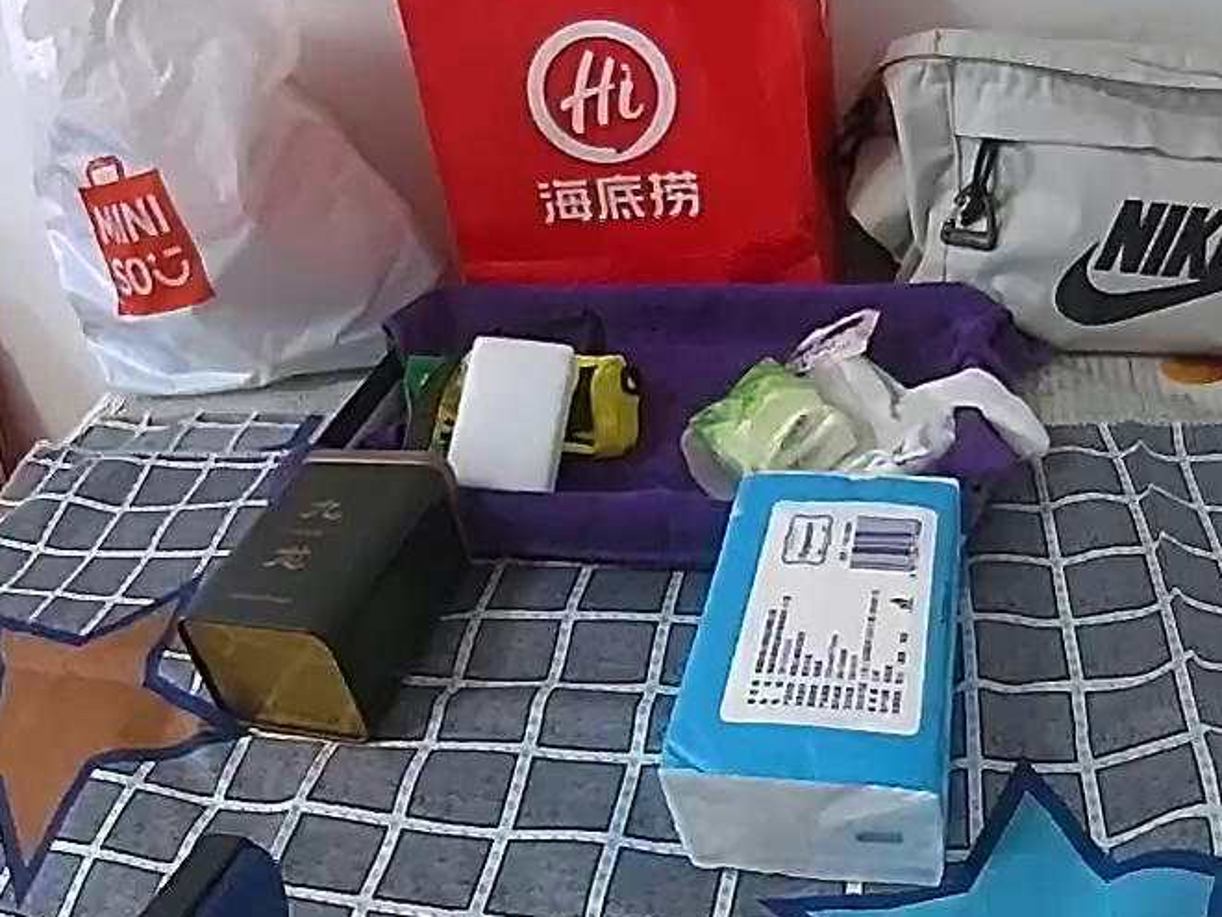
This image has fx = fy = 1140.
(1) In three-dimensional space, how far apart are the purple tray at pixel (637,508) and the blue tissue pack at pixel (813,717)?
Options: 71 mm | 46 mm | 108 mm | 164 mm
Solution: 164 mm
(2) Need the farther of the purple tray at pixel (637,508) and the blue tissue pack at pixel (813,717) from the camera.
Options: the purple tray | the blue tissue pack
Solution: the purple tray
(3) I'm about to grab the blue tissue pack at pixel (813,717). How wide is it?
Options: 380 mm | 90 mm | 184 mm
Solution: 90 mm
